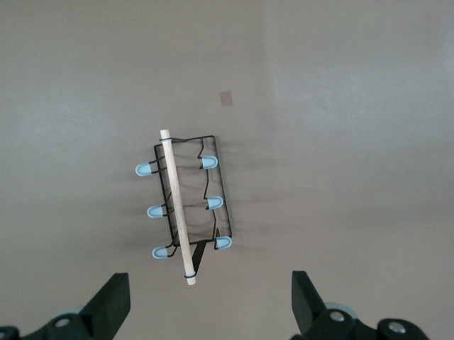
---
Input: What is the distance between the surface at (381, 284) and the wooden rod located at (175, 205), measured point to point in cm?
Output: Approximately 50.8cm.
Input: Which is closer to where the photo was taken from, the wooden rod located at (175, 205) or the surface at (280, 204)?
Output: The wooden rod located at (175, 205) is the nearer one.
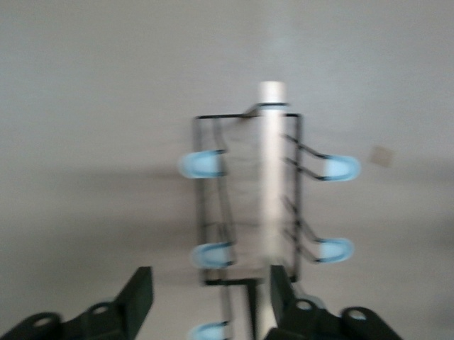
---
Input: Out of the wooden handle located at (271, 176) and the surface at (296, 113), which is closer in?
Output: The wooden handle located at (271, 176) sits closer.
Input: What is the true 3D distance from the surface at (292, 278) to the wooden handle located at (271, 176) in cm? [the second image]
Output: It comes to 26.0cm.
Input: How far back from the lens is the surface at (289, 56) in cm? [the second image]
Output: Looks like 33.4cm.
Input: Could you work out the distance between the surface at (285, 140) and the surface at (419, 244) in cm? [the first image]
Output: They're about 37.7cm apart.
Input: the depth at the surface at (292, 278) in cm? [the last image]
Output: Approximately 38.1cm.
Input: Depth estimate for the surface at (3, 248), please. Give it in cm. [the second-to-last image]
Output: I'd estimate 62.1cm.
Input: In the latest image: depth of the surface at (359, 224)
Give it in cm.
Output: Maybe 37.0cm.
